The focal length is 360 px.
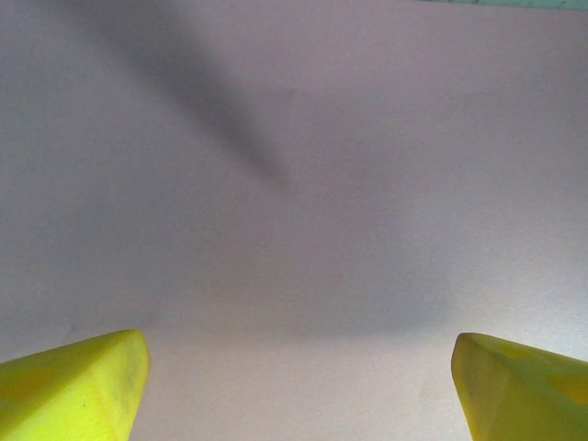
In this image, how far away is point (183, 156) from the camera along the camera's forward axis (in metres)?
0.097

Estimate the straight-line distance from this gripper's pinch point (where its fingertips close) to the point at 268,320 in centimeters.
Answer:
1.8

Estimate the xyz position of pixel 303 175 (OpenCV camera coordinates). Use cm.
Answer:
(0.3, -1.2, 9.8)

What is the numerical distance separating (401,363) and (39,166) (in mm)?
120

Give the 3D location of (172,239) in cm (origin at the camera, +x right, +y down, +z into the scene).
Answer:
(-3.5, 0.6, 10.2)

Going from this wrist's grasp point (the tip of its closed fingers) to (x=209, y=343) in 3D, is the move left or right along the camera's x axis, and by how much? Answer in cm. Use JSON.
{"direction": "left", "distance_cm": 2.7}

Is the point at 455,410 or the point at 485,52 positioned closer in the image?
the point at 485,52

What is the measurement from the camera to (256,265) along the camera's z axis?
10.4 centimetres

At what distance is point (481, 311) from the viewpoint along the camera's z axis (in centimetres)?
10.8

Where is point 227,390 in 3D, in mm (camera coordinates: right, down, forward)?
(-21, 54, 113)

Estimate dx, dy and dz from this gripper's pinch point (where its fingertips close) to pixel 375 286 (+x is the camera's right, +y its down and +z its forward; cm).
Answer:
(2.3, -1.5, 1.3)

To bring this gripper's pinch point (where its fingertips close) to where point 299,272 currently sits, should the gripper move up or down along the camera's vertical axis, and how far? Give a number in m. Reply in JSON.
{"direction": "up", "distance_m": 0.019}

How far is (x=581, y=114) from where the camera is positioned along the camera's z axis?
96 mm

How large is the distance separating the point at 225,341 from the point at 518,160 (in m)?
0.100

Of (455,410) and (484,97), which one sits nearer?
(484,97)

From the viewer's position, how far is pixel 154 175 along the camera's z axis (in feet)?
0.321

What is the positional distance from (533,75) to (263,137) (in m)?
0.073

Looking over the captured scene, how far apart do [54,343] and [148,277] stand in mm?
37

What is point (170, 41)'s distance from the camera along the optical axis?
91 mm

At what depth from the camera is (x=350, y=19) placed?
90mm

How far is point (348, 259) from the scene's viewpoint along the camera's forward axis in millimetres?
104

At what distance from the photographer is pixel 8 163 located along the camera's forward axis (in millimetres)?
96

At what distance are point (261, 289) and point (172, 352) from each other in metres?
0.035
